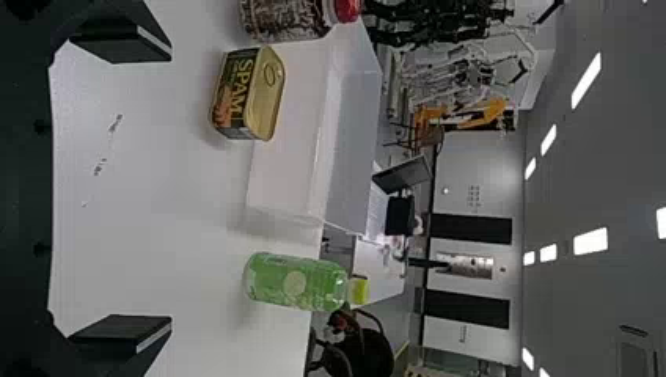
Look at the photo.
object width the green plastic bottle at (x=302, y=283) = 0.057 m
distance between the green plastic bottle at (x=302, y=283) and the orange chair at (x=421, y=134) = 4.694 m
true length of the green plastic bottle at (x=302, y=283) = 0.127 m
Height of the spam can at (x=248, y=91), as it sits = 0.050 m
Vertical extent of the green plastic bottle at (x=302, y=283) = 0.120 m
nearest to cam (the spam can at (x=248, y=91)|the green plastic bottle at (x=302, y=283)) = the spam can
